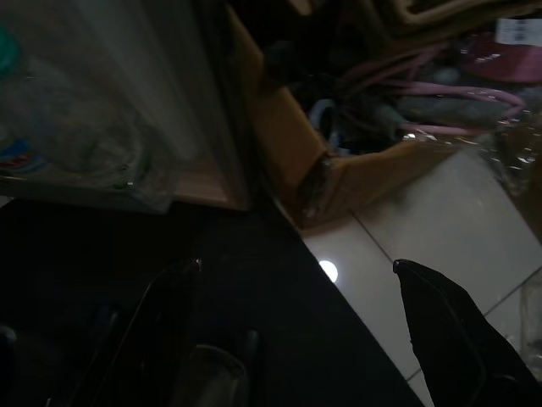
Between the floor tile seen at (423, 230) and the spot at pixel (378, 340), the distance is 9in.
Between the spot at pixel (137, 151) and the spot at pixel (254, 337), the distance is 18in.
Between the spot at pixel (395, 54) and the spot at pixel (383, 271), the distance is 18in.
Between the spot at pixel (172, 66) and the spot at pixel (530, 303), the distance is 29in.
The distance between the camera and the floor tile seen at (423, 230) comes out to 26in.
